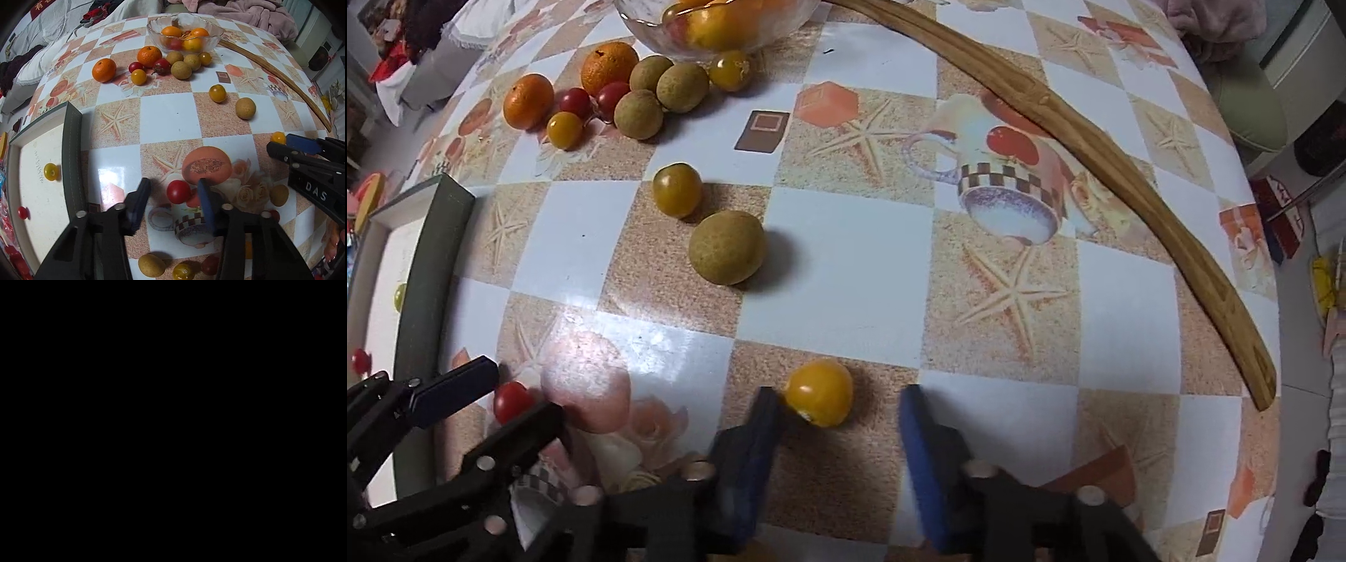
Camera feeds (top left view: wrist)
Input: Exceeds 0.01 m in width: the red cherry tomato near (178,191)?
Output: yes
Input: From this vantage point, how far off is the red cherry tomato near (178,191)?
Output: 0.108 m
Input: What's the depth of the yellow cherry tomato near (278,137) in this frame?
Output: 0.125 m
